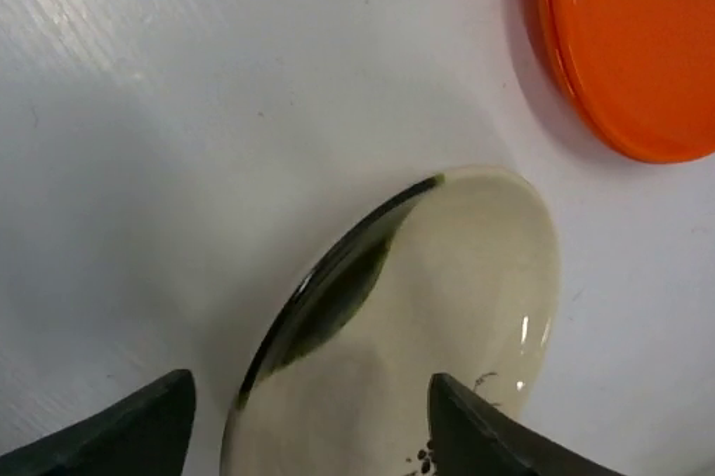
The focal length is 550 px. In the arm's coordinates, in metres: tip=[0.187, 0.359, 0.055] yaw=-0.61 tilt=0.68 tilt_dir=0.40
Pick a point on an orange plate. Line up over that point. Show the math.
Orange plate: at (662, 58)
Going straight down, the gripper lands at: (267, 339)
Error right in the picture ≈ 0.162 m
Error up in the picture ≈ 0.093 m
Picture right, in the arm's axes = (cos(yaw), sin(yaw)) = (cos(-0.61), sin(-0.61)) = (0.820, -0.573)
Picture up, in the arm's axes = (-sin(yaw), cos(yaw)) = (0.573, 0.820)
Move = error right × picture right + error up × picture up = 0.162 × (0.820, -0.573) + 0.093 × (0.573, 0.820) = (0.186, -0.017) m
Target = tip + move = (0.187, 0.359) + (0.186, -0.017) = (0.373, 0.342) m
Distance to move = √(0.186² + (-0.017)²) = 0.187 m
Lined up before moving (within 0.02 m)? 0.187 ≥ 0.02, so no
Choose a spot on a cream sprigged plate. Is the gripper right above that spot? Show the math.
Cream sprigged plate: at (440, 284)
Going straight down, the gripper lands at: (267, 339)
Error right in the picture ≈ 0.069 m
Error up in the picture ≈ 0.011 m
Picture right, in the arm's axes = (cos(yaw), sin(yaw)) = (cos(-0.61), sin(-0.61)) = (0.820, -0.573)
Picture up, in the arm's axes = (-sin(yaw), cos(yaw)) = (0.573, 0.820)
Move = error right × picture right + error up × picture up = 0.069 × (0.820, -0.573) + 0.011 × (0.573, 0.820) = (0.063, -0.031) m
Target = tip + move = (0.187, 0.359) + (0.063, -0.031) = (0.250, 0.328) m
Distance to move = √(0.063² + (-0.031)²) = 0.070 m
Lined up (within 0.02 m)? 0.070 ≥ 0.02, so no
